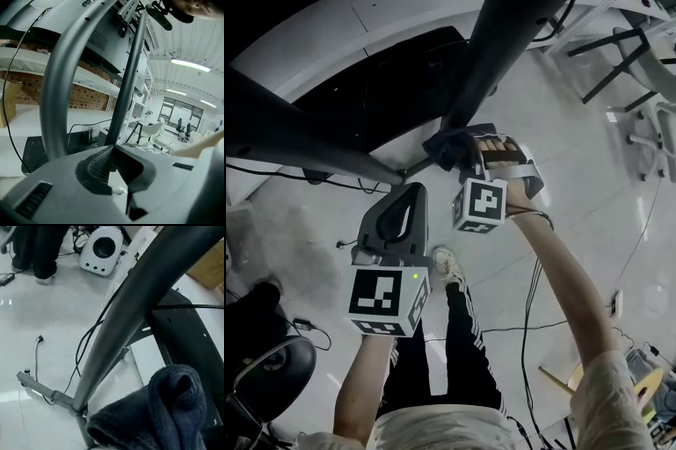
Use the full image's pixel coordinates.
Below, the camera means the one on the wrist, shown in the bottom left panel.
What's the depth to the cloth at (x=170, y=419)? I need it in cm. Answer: approx. 6 cm
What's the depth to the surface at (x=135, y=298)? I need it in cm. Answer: approx. 16 cm
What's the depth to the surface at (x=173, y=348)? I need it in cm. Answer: approx. 19 cm
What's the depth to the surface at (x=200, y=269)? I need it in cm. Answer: approx. 50 cm
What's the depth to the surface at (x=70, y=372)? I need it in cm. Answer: approx. 77 cm
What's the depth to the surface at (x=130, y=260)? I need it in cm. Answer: approx. 194 cm
